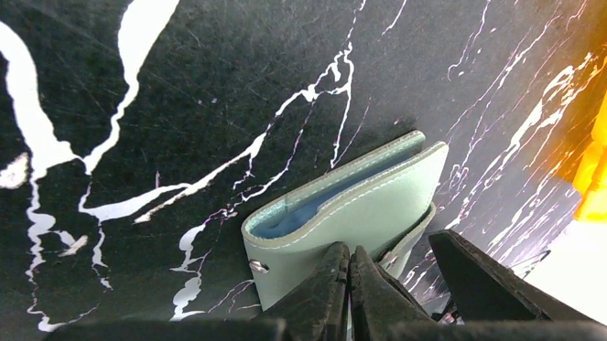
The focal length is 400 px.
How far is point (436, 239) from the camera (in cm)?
18.0
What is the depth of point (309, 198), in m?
0.127
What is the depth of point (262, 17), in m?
0.078
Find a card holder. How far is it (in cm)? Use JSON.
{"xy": [366, 207], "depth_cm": 13.5}
